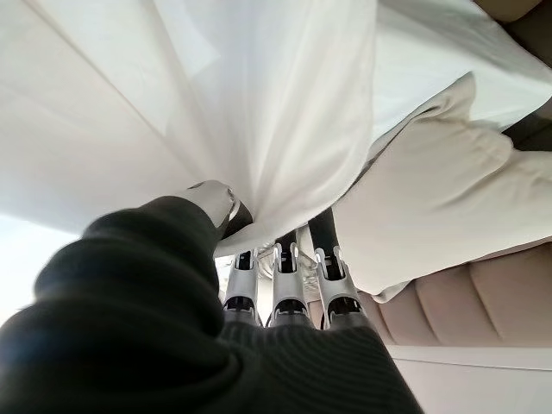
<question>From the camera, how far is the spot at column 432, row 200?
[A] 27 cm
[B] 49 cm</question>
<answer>[B] 49 cm</answer>
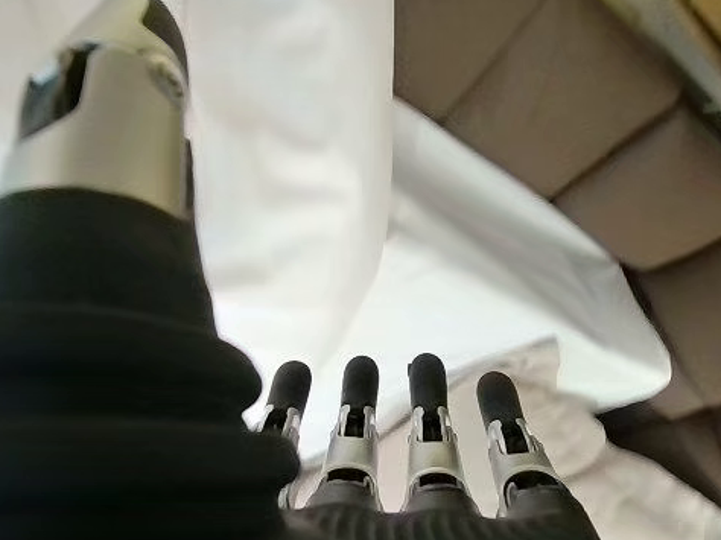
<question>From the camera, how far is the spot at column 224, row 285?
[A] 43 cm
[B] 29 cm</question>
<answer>[A] 43 cm</answer>
